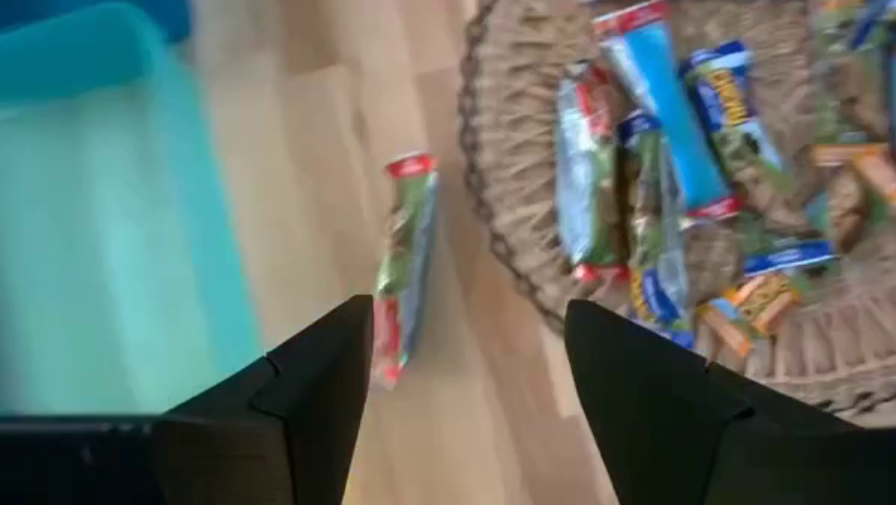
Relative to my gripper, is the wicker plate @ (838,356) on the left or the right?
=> right
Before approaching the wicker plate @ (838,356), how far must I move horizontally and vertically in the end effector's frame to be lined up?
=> 9.1 inches to the right / 4.3 inches down
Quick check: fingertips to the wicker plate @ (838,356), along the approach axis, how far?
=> ~5.9 inches
